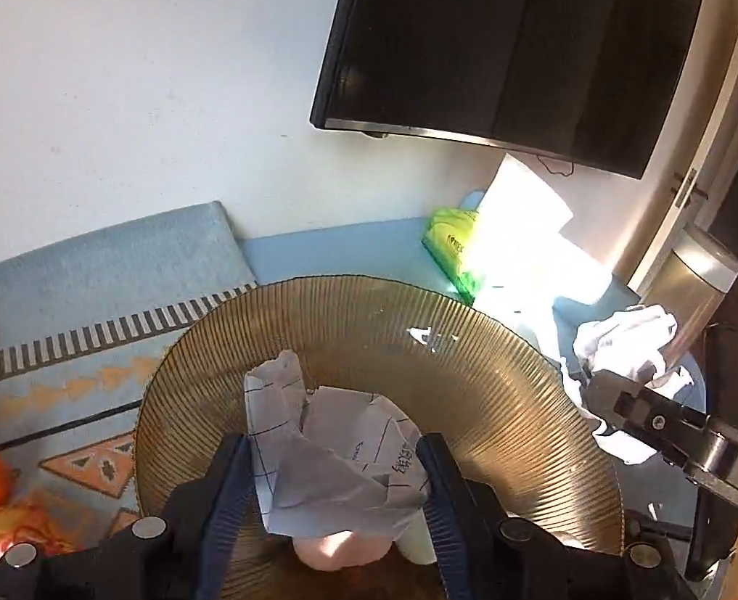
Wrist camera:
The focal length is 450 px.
For this image, determine the depth of the spot at pixel (403, 480).
Answer:
10.9 cm
Compute the norm of the vector from the spot at pixel (343, 268) to the spot at pixel (368, 293).
Answer:
15.9 cm
How far into the scene is the spot at pixel (343, 268), counting from the camera?
Answer:
47.0 cm
